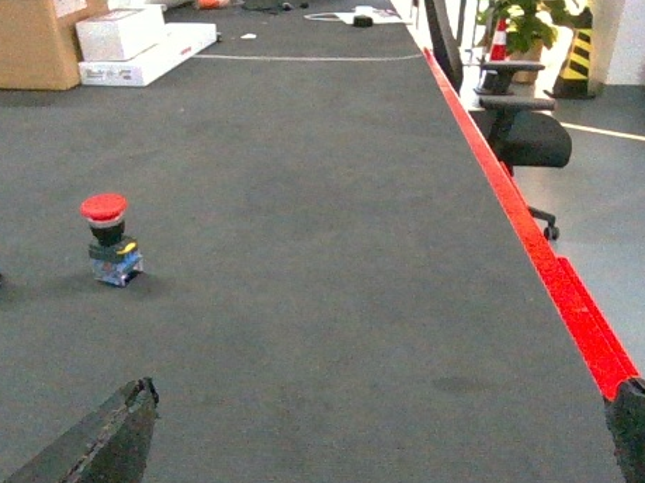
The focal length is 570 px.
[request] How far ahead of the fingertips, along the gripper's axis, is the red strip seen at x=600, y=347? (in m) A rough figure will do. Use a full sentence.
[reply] For the fingertips to be even with the red strip seen at x=600, y=347, the arm must advance 0.29 meters.
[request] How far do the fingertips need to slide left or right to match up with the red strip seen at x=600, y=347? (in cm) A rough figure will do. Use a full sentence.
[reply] For the fingers to line up with the red strip seen at x=600, y=347, the hand should shift 21 centimeters right.
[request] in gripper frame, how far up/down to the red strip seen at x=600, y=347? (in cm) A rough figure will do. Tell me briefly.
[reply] Go 22 centimeters down.
